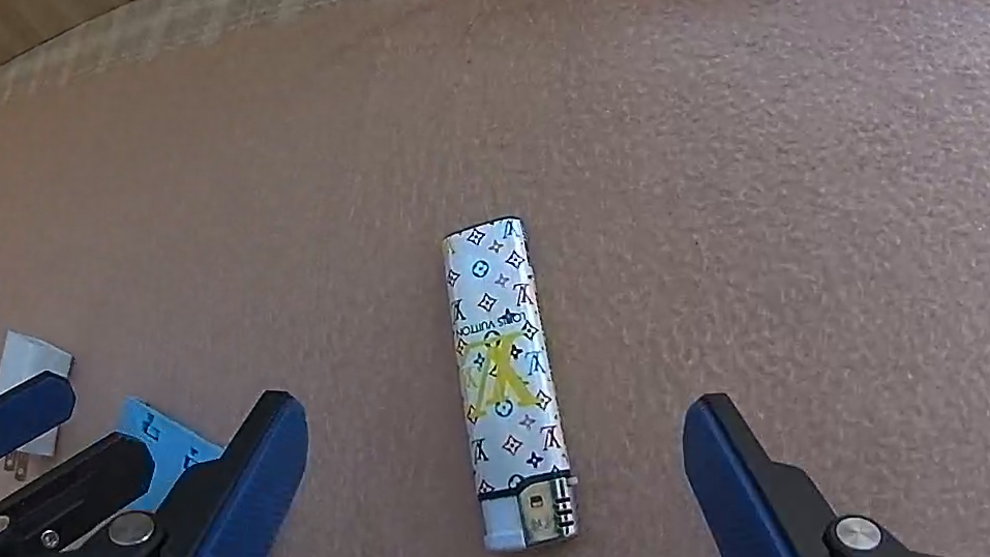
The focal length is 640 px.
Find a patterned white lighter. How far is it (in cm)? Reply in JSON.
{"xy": [511, 380], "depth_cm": 14.8}
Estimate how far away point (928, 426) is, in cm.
11.6
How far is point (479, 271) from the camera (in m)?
0.16
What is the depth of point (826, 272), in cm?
13.7
